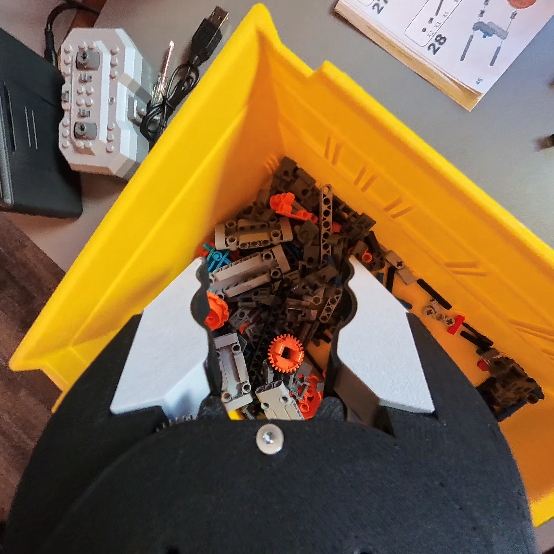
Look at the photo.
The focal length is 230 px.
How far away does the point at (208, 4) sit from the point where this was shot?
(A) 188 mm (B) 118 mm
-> (A) 188 mm
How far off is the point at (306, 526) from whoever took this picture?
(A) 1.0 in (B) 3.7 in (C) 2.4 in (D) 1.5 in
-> (D) 1.5 in
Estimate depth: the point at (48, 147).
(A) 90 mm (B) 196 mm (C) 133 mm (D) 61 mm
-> (B) 196 mm
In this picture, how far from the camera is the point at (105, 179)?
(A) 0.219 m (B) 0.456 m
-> (A) 0.219 m
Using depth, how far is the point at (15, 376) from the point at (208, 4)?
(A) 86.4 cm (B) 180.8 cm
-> (B) 180.8 cm
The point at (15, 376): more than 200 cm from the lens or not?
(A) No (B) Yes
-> (A) No
